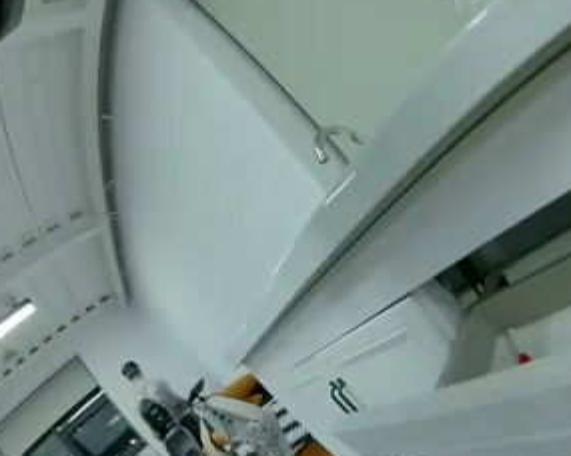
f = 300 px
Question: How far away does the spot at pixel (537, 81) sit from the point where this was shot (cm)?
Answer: Roughly 16.9 cm.

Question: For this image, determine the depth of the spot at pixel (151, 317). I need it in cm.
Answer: Close to 401.0 cm.

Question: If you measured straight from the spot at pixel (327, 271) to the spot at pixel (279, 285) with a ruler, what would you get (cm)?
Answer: Close to 7.5 cm.

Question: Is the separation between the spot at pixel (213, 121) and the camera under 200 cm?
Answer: Yes.

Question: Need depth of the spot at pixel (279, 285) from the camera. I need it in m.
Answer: 0.434 m from the camera.

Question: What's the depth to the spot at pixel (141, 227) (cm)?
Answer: The depth is 266.8 cm.

